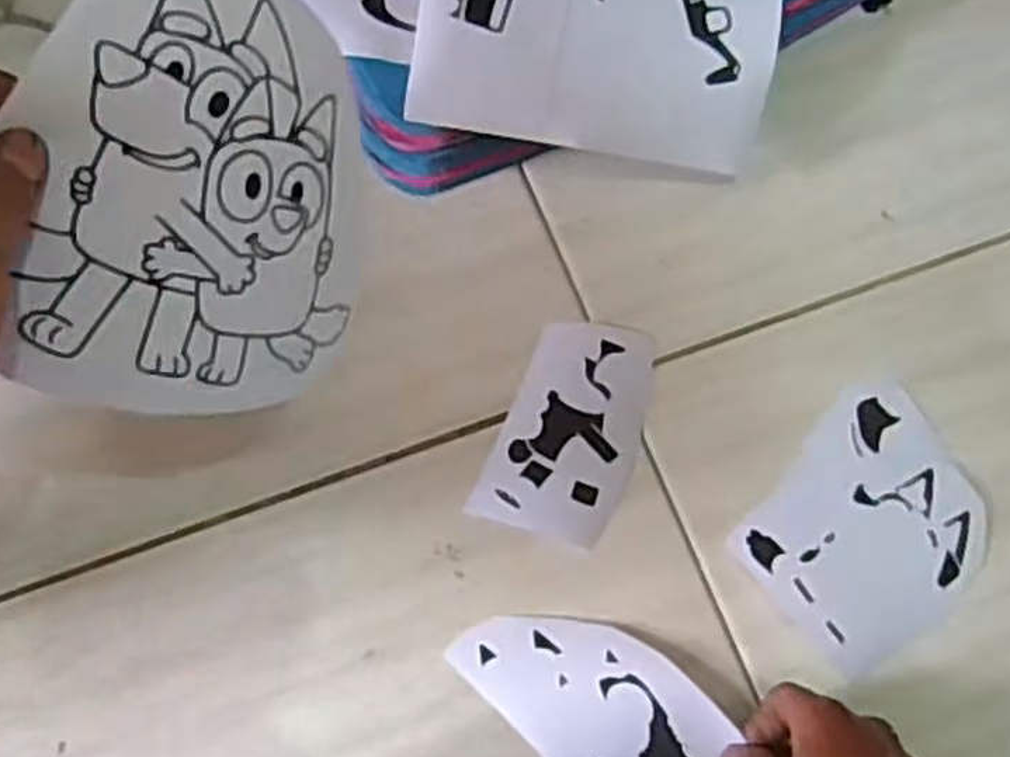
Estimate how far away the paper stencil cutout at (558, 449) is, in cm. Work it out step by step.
Edge pixels: (620, 329), (529, 533)
Real size ≈ 12.5 cm
Size in the image = √((620 − 529)² + (533 − 329)²) = 223 px
Focal length ≈ 1040 px
Depth = focal length × real size / size in the image = 1040 × 12.5 / 223 = 58.3 cm
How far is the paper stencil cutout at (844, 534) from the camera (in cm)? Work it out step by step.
Edge pixels: (777, 608), (952, 456)
Real size ≈ 12.7 cm
Size in the image = √((952 − 777)² + (608 − 456)²) = 232 px
Depth = focal length × real size / size in the image = 1040 × 12.7 / 232 = 56.9 cm
